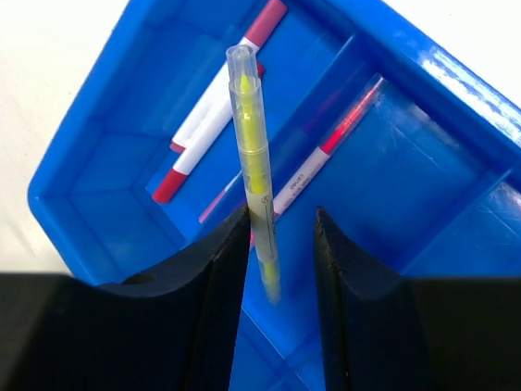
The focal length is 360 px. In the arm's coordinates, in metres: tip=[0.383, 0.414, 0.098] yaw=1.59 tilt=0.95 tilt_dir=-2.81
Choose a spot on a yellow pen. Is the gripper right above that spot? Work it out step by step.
Yellow pen: pixel (252, 155)
Where the gripper would land: (281, 214)
Gap right in the picture ≈ 0.003 m
Gap up in the picture ≈ 0.022 m
Picture right, in the arm's axes = (cos(yaw), sin(yaw)) = (cos(1.59), sin(1.59)) = (-0.019, 1.000)
Picture up, in the arm's axes = (-sin(yaw), cos(yaw)) = (-1.000, -0.019)
Move = gap right × picture right + gap up × picture up = 0.003 × (-0.019, 1.000) + 0.022 × (-1.000, -0.019) = (-0.022, 0.003) m
New position = tip + move = (0.383, 0.414) + (-0.022, 0.003) = (0.361, 0.417) m
Length of the move = √((-0.022)² + 0.003²) = 0.022 m
Lined up (within 0.02 m)? 0.022 ≥ 0.02, so no
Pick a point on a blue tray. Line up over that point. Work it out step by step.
Blue tray: pixel (481, 113)
Where the gripper would land: (281, 214)
Gap right in the picture ≈ 0.073 m
Gap up in the picture ≈ 0.037 m
Picture right, in the arm's axes = (cos(yaw), sin(yaw)) = (cos(1.59), sin(1.59)) = (-0.019, 1.000)
Picture up, in the arm's axes = (-sin(yaw), cos(yaw)) = (-1.000, -0.019)
Move = gap right × picture right + gap up × picture up = 0.073 × (-0.019, 1.000) + 0.037 × (-1.000, -0.019) = (-0.038, 0.072) m
New position = tip + move = (0.383, 0.414) + (-0.038, 0.072) = (0.345, 0.486) m
Length of the move = √((-0.038)² + 0.072²) = 0.081 m
Already lined up (within 0.02 m)? 0.081 ≥ 0.02, so no
